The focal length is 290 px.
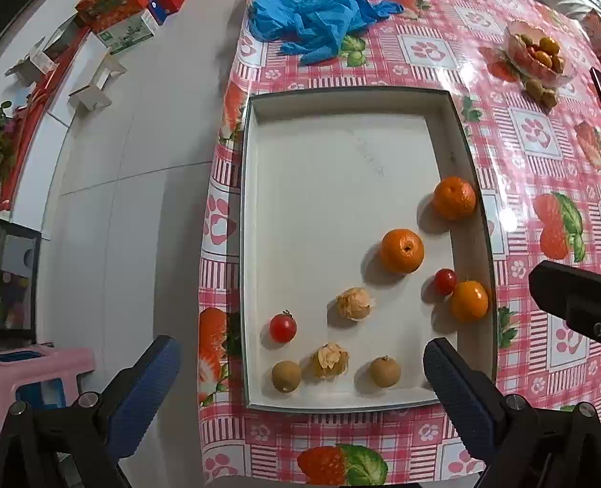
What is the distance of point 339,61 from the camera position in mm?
311

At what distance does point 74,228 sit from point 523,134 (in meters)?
1.42

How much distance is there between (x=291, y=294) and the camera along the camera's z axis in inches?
9.95

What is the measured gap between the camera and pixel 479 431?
0.06 meters

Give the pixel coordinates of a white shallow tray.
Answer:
(336, 153)

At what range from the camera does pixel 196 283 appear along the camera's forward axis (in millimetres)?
845

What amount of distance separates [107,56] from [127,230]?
0.99m

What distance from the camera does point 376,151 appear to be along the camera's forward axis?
10.72 inches

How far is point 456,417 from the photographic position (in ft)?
0.24

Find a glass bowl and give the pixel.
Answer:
(535, 55)

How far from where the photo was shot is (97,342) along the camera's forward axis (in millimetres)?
844

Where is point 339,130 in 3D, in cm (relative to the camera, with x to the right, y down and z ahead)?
(4.0, -11.7, 28.2)

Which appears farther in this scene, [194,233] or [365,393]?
[194,233]

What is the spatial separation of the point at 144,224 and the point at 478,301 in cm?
100.2

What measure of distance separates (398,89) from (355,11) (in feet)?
0.55

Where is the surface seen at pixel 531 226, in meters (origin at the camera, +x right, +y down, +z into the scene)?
(0.242, -0.021, 0.238)

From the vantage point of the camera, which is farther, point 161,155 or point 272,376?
point 161,155

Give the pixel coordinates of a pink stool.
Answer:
[37,376]

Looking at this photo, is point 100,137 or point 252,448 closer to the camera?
point 252,448

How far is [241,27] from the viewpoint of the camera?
12.30 inches
